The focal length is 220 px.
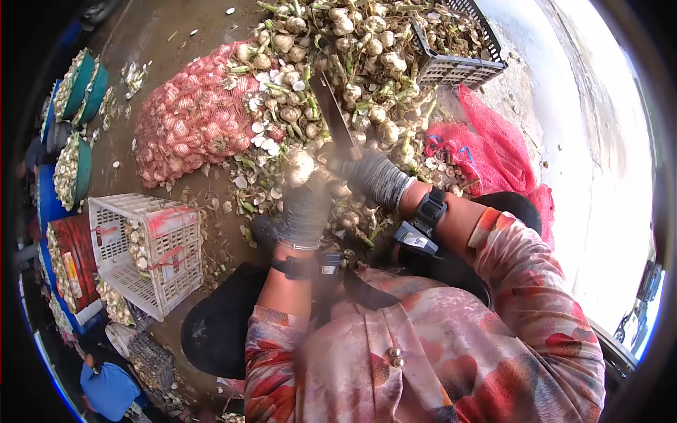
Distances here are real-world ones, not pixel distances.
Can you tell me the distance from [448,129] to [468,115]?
0.129m

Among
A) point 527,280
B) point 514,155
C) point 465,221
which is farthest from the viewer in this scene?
point 514,155

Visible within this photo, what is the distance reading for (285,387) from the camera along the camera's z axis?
191 mm

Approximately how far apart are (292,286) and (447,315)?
0.228 meters

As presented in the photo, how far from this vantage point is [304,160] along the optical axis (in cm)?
28.6

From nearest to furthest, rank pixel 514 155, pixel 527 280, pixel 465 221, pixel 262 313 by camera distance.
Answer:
pixel 527 280, pixel 465 221, pixel 262 313, pixel 514 155

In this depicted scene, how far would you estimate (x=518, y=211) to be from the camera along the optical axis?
0.273 m

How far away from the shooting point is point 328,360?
19.3cm

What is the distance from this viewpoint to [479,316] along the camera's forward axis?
0.587ft

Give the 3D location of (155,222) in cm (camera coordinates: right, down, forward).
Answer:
(-52.2, 1.8, 44.7)

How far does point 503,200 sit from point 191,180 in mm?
934

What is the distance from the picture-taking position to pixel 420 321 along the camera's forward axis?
0.204 m

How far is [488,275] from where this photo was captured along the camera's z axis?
249 mm

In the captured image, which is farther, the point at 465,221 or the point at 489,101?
the point at 489,101

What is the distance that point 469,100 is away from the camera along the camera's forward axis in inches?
21.61

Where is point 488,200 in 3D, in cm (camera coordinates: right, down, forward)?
(27.7, -2.8, 33.4)

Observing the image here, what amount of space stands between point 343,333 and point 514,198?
0.354 metres

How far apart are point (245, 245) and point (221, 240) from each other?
0.321 feet

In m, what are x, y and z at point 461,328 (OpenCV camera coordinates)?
(0.123, 0.115, 0.172)

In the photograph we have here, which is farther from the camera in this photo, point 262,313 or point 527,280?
point 262,313

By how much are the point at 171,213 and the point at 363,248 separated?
63.7 centimetres

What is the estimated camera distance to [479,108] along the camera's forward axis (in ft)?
1.819
